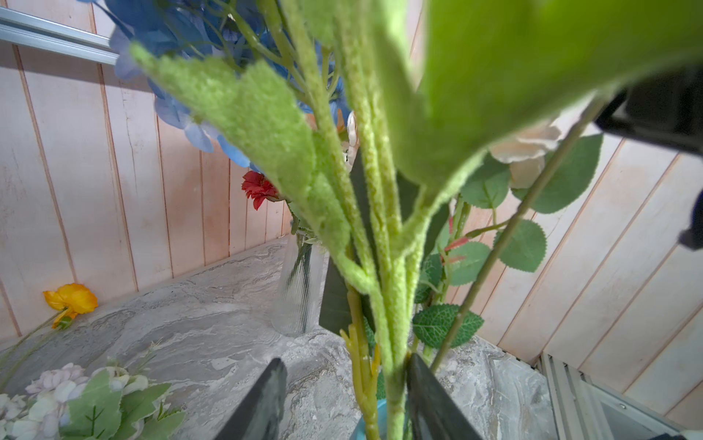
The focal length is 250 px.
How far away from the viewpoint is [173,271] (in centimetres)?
53.7

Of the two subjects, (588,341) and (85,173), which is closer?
(85,173)

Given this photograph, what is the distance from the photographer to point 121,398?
24.2 centimetres

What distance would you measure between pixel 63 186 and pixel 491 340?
90.6 centimetres

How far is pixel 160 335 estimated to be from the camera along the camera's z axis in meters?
0.401

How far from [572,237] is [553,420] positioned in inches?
12.95

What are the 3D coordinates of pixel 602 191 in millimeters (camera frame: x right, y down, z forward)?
(504, -66, 478)

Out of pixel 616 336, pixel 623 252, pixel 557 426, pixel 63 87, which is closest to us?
pixel 63 87

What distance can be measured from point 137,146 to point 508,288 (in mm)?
817

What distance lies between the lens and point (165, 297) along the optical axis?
0.465 metres

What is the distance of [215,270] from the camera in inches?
22.26

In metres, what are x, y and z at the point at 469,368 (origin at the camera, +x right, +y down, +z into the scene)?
(0.248, 0.262, 0.487)

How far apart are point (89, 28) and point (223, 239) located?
1.329 ft

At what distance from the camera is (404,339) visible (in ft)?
0.281

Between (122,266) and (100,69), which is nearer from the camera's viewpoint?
(100,69)

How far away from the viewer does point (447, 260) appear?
5.81 inches

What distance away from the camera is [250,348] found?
416mm
